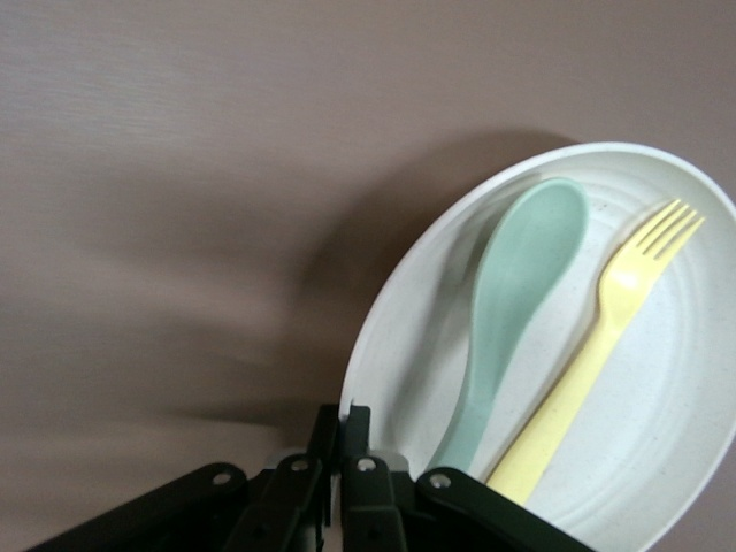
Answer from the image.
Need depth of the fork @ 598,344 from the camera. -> Around 20.0 cm.
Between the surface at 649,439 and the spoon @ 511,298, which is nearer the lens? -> The nearer one is the spoon @ 511,298.
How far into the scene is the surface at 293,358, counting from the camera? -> Approximately 16.8 cm.
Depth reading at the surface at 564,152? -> The surface at 564,152 sits about 15.5 cm away.
